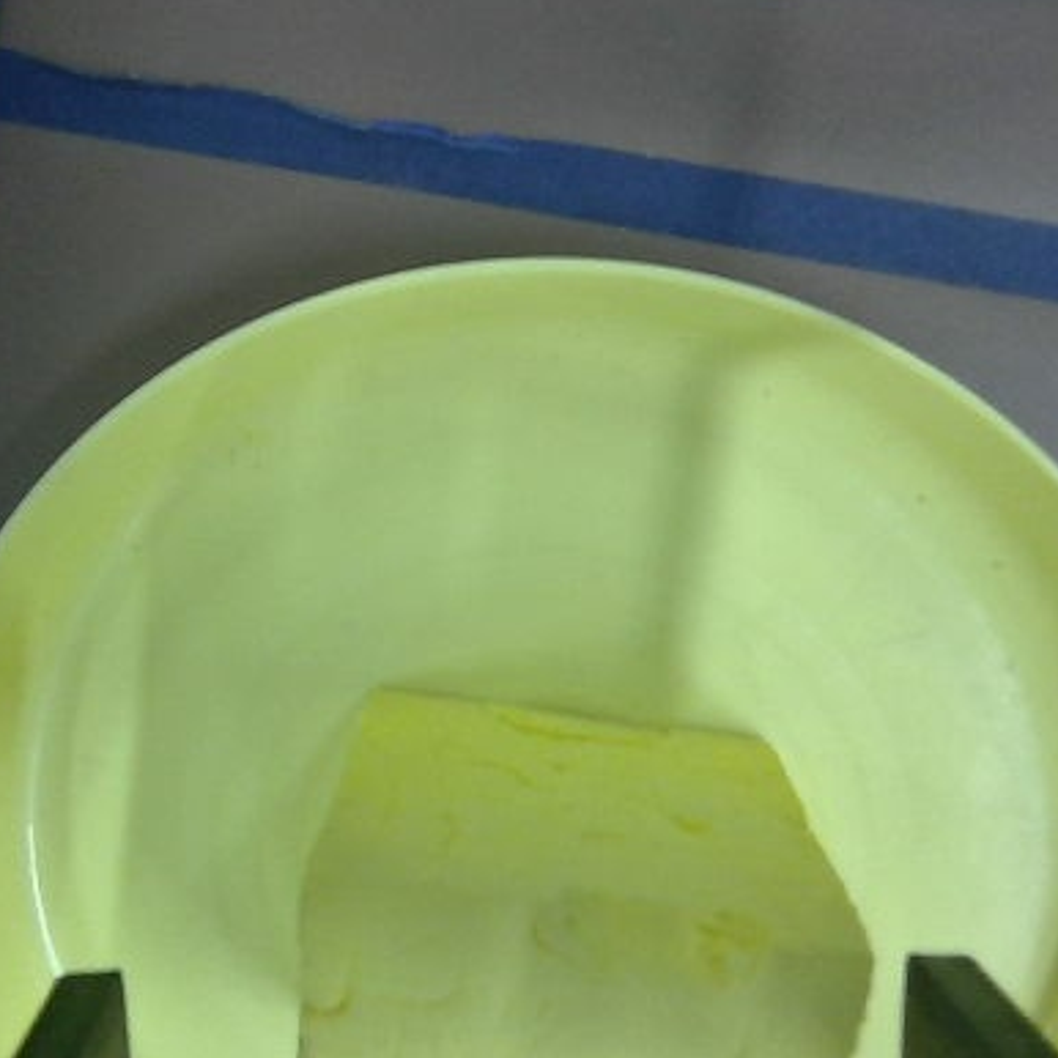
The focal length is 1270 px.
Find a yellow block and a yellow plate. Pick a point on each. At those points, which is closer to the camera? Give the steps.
Yellow block: pixel (582, 960), depth ≈ 13.8 cm
Yellow plate: pixel (215, 593), depth ≈ 19.4 cm
Compare the depths: 13.8 < 19.4
Closer to the camera: yellow block
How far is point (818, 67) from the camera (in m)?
0.175
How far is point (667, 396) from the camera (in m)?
0.182
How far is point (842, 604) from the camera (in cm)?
18.7
